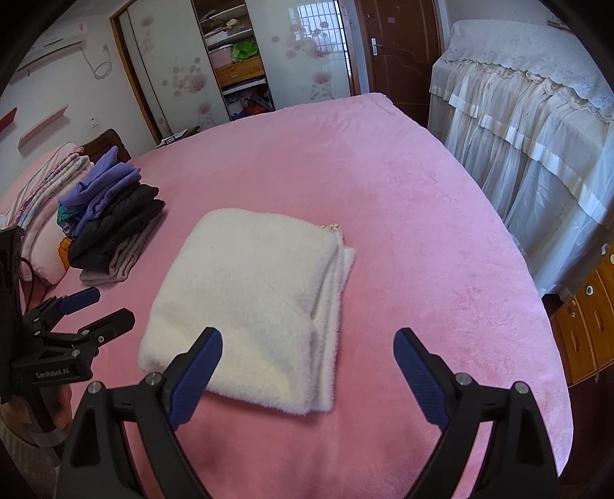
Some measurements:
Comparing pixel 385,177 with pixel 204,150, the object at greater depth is pixel 204,150.
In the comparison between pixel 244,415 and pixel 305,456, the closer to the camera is pixel 305,456.
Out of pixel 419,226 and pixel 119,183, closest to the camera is pixel 419,226.
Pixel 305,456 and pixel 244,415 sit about 0.09 m from each other.
